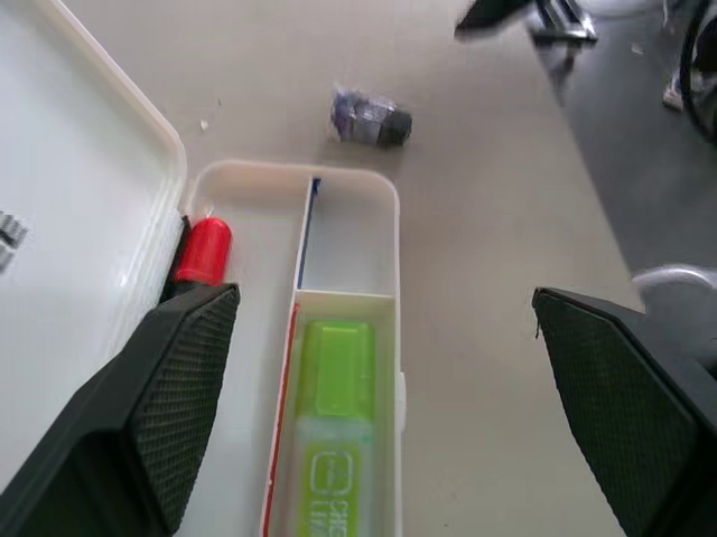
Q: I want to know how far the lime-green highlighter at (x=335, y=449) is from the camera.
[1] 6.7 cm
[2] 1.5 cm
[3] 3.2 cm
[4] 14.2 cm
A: 4
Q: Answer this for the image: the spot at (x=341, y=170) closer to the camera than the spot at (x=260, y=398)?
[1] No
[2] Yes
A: 1
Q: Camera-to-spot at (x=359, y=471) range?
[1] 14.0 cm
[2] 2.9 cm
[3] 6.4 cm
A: 1
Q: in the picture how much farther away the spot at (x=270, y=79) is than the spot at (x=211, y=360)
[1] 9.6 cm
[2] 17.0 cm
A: 2
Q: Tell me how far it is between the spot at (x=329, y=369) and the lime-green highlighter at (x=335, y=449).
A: 2.6 cm
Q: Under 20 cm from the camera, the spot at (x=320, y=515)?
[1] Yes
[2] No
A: 1
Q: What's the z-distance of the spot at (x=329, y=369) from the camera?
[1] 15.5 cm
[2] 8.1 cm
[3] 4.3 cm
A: 1
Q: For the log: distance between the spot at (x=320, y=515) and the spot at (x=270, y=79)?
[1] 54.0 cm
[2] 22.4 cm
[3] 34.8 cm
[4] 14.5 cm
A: 2
